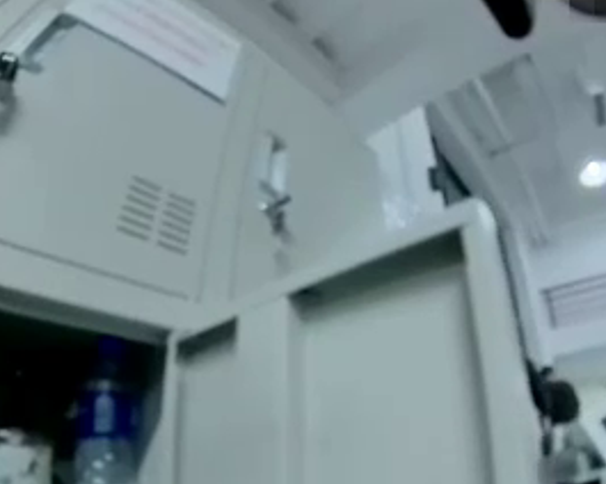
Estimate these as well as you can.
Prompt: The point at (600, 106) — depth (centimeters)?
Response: 376.8 centimeters

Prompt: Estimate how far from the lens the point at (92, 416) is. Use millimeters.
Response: 316 millimeters

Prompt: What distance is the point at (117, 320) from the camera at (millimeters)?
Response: 265 millimeters

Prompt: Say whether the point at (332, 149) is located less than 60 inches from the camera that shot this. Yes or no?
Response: Yes

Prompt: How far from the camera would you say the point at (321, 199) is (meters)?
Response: 0.555 meters

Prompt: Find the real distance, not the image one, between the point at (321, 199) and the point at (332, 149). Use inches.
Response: 5.7 inches

